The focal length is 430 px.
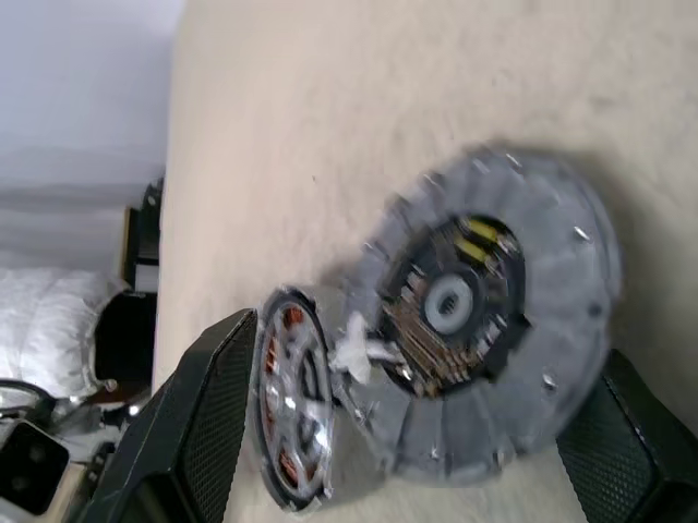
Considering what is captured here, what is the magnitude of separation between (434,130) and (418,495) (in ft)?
0.391

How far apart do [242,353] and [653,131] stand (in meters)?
0.100

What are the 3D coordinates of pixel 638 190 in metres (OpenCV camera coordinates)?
(0.064, -0.015, 0.091)

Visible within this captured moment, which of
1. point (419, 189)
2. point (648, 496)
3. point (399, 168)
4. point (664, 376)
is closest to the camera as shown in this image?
point (648, 496)

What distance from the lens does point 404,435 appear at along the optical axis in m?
0.103

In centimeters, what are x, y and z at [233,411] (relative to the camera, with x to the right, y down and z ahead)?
(-2.2, 3.0, 8.4)

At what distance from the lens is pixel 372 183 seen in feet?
0.577

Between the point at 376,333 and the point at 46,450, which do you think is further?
the point at 46,450

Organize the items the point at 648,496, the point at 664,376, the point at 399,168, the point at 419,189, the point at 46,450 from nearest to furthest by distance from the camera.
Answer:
the point at 648,496 < the point at 664,376 < the point at 419,189 < the point at 399,168 < the point at 46,450

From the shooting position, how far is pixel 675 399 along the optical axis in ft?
0.267

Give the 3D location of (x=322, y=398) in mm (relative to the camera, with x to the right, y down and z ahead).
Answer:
(-7, 46, 144)

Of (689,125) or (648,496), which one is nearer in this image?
(648,496)

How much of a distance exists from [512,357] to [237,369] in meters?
0.056

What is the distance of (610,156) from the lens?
0.097 m

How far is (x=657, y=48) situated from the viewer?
90 mm

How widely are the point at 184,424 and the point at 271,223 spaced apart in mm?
202

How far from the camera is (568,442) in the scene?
7.8cm

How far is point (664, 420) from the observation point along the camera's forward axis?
0.220 ft

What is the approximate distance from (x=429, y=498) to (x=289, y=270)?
0.135 m

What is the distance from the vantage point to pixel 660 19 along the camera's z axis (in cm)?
9.1

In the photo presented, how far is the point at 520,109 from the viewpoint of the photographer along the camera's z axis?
0.119 metres

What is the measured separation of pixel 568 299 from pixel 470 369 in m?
0.027
